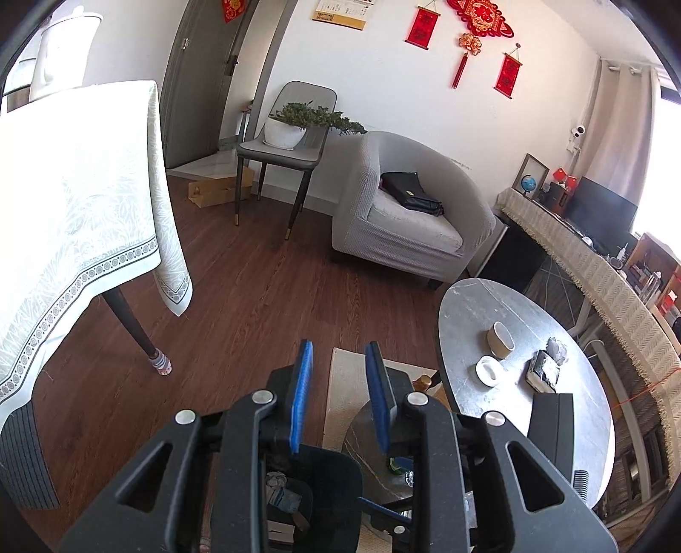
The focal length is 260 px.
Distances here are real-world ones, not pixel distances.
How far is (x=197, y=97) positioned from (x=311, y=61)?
3.791 feet

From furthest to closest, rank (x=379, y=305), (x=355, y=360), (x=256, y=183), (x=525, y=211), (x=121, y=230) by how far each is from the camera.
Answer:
(x=256, y=183) → (x=525, y=211) → (x=379, y=305) → (x=355, y=360) → (x=121, y=230)

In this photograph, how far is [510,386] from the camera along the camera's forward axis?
25.9 centimetres

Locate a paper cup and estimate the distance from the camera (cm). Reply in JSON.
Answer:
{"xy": [500, 339], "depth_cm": 29.5}

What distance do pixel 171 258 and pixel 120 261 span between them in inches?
4.54

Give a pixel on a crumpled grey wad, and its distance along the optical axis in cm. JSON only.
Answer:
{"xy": [556, 350], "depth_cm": 31.1}

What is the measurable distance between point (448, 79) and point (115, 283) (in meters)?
1.80

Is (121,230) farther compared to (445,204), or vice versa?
(445,204)

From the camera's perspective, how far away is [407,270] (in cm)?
124.3

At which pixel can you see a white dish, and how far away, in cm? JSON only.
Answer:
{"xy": [488, 370], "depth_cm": 26.5}

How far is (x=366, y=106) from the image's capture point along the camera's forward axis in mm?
1306

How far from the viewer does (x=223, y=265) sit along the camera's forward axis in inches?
41.58

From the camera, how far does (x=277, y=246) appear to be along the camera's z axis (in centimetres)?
128.4

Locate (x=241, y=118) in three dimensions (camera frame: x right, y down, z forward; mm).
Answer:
(-1135, -1937, 2501)

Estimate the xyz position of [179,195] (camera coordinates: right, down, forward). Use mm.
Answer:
(-1049, -574, 1432)

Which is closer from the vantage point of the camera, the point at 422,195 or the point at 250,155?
the point at 250,155

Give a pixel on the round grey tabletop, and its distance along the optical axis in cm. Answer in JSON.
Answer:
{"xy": [477, 323], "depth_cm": 34.3}

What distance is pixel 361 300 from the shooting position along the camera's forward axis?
1.15 m

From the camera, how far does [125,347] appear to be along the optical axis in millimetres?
607

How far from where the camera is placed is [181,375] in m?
0.63

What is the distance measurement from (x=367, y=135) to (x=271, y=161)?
500mm
